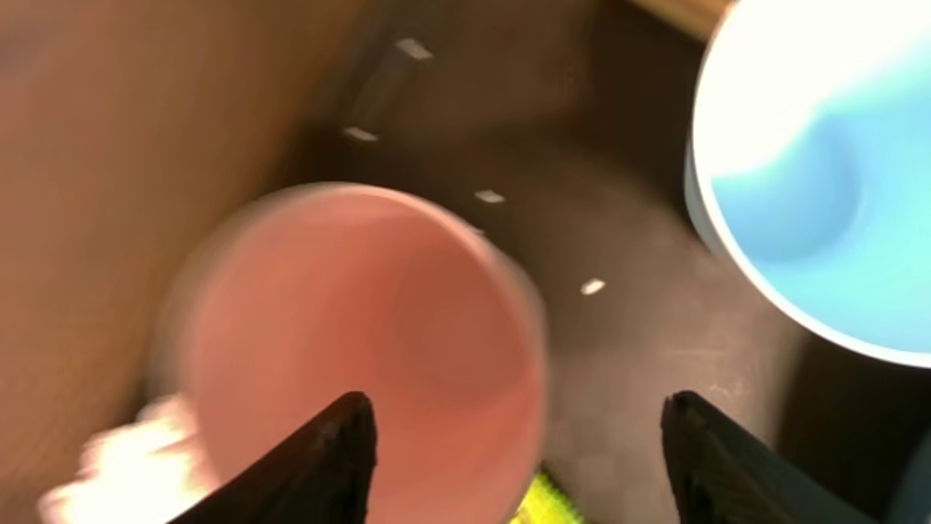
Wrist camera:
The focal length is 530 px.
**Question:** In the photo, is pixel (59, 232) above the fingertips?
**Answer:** yes

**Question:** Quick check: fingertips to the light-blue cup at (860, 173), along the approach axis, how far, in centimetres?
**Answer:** 8 centimetres

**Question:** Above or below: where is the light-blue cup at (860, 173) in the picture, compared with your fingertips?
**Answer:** above

